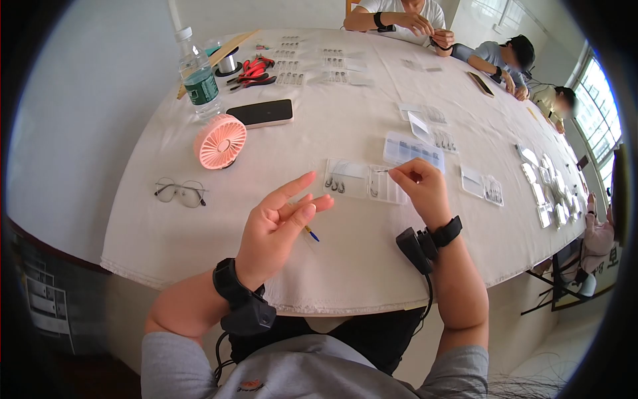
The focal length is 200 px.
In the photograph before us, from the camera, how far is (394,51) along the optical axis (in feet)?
1.975

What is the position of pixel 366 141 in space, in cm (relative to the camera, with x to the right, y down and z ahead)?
(9.6, -10.6, 38.2)

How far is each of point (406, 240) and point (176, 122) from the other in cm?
54.9

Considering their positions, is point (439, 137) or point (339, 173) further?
point (439, 137)

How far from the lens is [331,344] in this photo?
1.176ft

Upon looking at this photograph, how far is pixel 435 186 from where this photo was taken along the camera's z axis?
24.8 centimetres

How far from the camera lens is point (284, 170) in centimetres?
34.4

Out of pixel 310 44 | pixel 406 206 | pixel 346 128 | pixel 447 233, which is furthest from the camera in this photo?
pixel 310 44

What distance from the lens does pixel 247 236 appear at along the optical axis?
7.91 inches

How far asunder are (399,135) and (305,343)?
49.2 cm

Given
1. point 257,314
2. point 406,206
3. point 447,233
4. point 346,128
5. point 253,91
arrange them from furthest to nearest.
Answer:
point 253,91 > point 346,128 > point 406,206 > point 447,233 > point 257,314

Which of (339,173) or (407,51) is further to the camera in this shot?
(407,51)

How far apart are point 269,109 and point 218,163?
0.173 metres

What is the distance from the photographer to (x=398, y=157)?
0.355 metres

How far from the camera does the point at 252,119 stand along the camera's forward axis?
0.383 metres

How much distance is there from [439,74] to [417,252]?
67.0 cm

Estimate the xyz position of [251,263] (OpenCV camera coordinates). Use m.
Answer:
(-0.066, 0.069, 0.191)

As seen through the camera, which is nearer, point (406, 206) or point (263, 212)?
point (263, 212)

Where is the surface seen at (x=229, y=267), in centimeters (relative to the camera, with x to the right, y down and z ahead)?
(-9.5, 7.9, 19.8)

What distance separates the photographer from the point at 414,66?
1.799ft

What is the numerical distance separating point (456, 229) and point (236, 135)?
14.03 inches

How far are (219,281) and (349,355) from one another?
1.116 feet

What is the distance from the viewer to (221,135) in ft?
0.860
